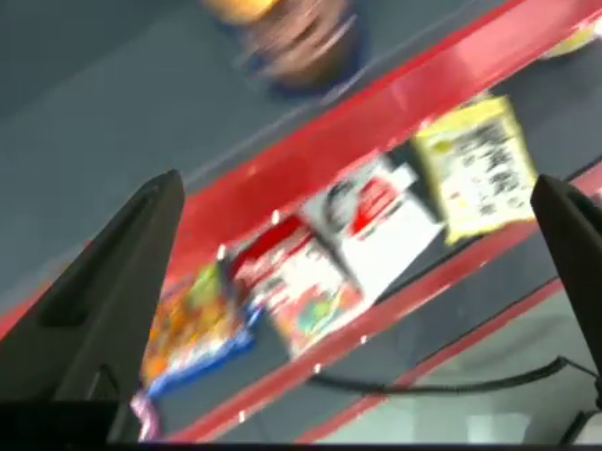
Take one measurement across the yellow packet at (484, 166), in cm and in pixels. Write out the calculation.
True span ~ 13.5 cm
Opposite edges: (430, 185), (526, 152)
Apparent span = sqrt((526 - 430)**2 + (185 - 152)**2) = 102 px
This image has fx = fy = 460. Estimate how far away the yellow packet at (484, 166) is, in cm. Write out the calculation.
Distance from the camera = focal length * true span / apparent span = 460 * 13.5 / 102 = 60.9 cm
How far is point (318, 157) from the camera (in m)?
0.252
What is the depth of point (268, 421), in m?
0.988
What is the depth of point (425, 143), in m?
0.666
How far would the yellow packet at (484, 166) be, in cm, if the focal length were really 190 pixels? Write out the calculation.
Distance from the camera = focal length * true span / apparent span = 190 * 13.5 / 102 = 25.1 cm
